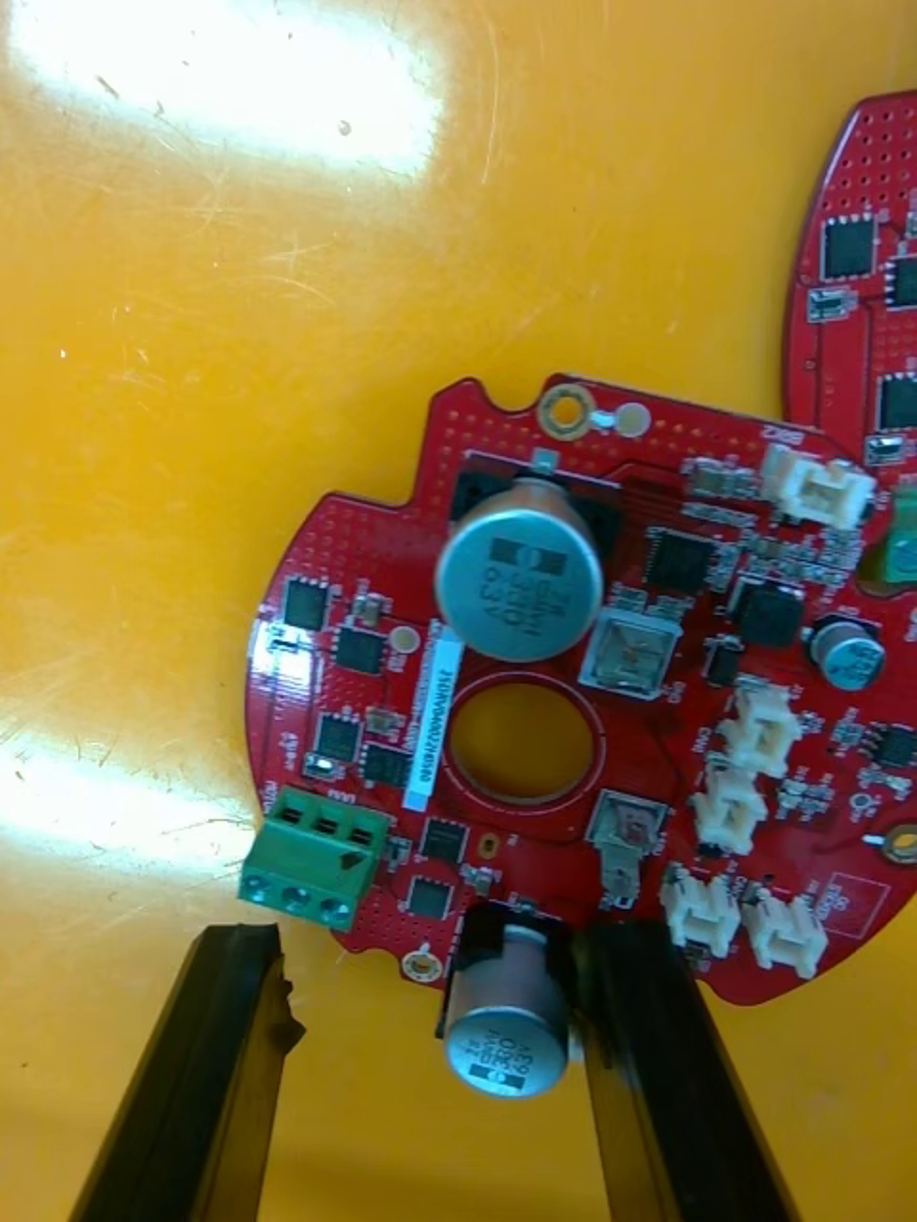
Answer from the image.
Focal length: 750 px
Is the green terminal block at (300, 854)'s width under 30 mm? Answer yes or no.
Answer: Yes
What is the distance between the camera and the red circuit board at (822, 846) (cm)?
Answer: Around 10.1 cm
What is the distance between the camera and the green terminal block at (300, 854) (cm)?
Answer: Around 9.9 cm
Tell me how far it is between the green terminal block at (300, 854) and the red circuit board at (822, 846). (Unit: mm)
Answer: Around 70 mm
